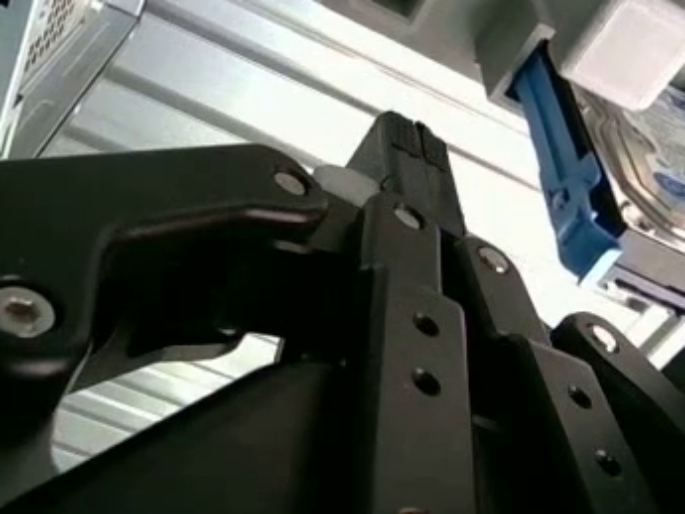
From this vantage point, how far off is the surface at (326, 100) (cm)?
around 37 cm

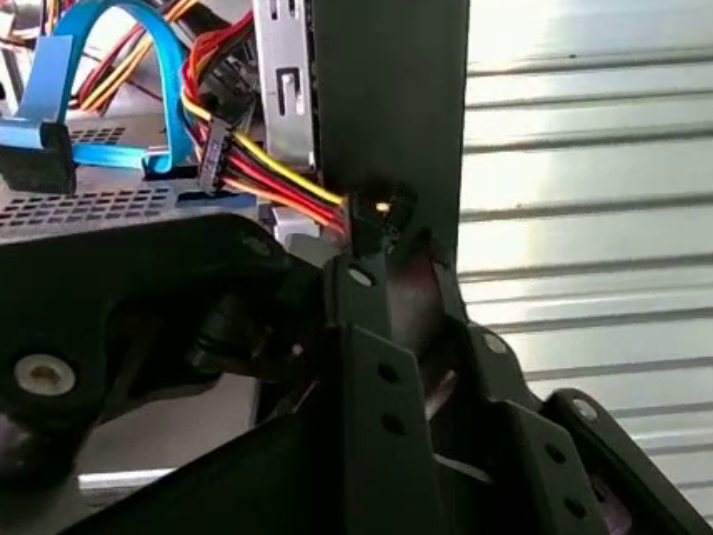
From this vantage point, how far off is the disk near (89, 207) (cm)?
around 23 cm

